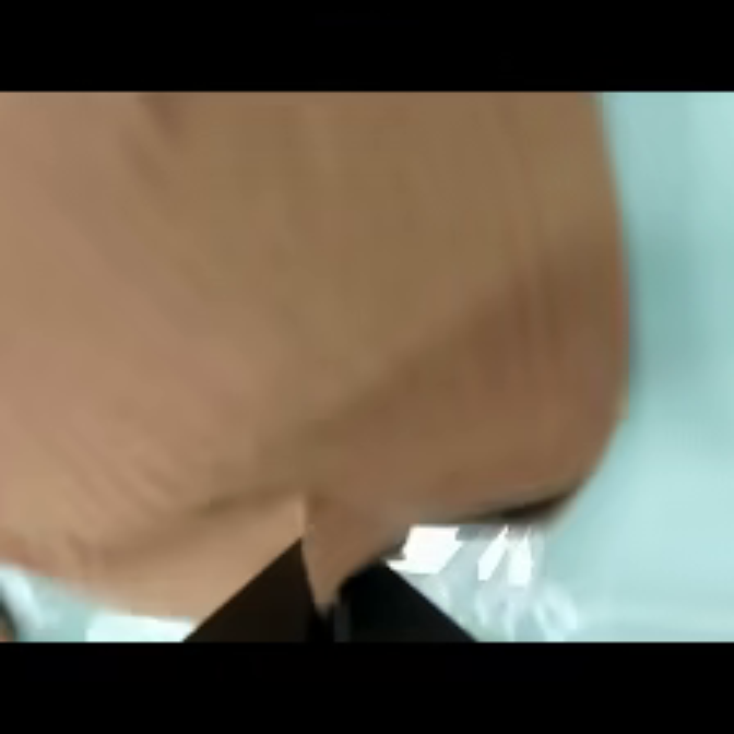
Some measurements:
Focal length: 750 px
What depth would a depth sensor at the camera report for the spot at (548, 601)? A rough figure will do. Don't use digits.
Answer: One hundred ninety-seven millimetres.
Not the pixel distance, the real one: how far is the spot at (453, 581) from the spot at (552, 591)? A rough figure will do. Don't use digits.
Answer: Thirty millimetres.
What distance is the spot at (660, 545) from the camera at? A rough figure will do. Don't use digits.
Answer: One hundred seventy millimetres.
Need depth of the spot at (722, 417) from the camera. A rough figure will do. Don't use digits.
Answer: One hundred forty-seven millimetres.
